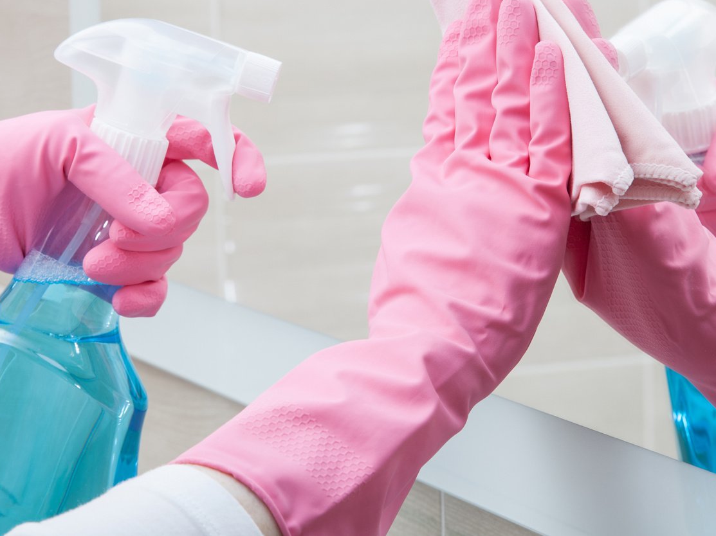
Hey, which is nearer the camera, the spray bottle near (62,322) or pixel (333,198)?
=> spray bottle near (62,322)
Need depth of the pink cleaning cloth near (592,88) from the camera. Report lengths in inches. Digits only.
=> 24
distance from the spray bottle near (62,322) to the pink cleaning cloth near (592,88) (inches)? Digits only.
=> 11
Say which is more distant from the camera: pixel (646,143) or pixel (344,22).
=> pixel (344,22)
how far is it the white spray nozzle near (165,87) to pixel (579,94)
Report lengths in inches. Digits only.
=> 8
Quick one: depth of the white spray nozzle near (165,87) (inches)? Digits only.
=> 27
Tell me the distance from the viewpoint to pixel (579,94). Report lengths in inches. Digits only.
=> 24
